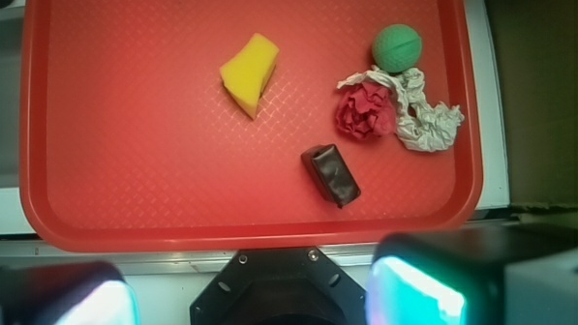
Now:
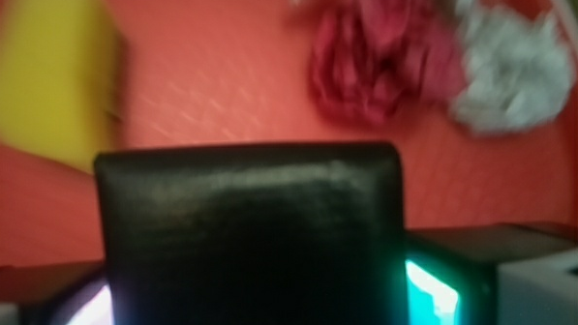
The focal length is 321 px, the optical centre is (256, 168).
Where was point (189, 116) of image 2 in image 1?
[285, 102]
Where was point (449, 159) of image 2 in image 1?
[388, 157]
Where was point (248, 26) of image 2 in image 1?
[322, 73]
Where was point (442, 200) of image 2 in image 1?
[379, 173]
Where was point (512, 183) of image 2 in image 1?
[415, 178]
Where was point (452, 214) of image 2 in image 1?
[381, 180]
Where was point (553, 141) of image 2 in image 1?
[444, 168]
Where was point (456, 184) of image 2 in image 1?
[388, 168]
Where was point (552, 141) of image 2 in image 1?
[444, 167]
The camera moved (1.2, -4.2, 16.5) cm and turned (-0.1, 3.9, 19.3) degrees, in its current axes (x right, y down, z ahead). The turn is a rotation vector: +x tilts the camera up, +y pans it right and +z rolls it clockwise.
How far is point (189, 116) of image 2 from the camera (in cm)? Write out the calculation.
In image 1: (285, 102)
Lens distortion: small
Without the rotation = (285, 102) rotated by (0.1, -3.9, -19.3) degrees = (240, 99)
Parallax in x = 240 - 189 = 51 px
Pixels from centre = 240 - 256 = -16 px
Depth = (focal length * move right - pixels from centre * move ahead) / parallax = (321 * 1.2 - (-16) * 16.5) / 51 = (385.2 - (-264)) / 51 = 649.2 / 51 = 12.7 cm
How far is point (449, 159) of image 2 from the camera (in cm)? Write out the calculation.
In image 1: (388, 157)
Lens distortion: small
Without the rotation = (388, 157) rotated by (0.1, -3.9, -19.3) degrees = (353, 118)
Parallax in x = 353 - 449 = -96 px
Pixels from centre = 353 - 256 = 97 px
Depth = (focal length * move right - pixels from centre * move ahead) / parallax = (321 * 1.2 - 97 * 16.5) / (-96) = (385.2 - 1600.5) / (-96) = -1215.3 / (-96) = 12.7 cm
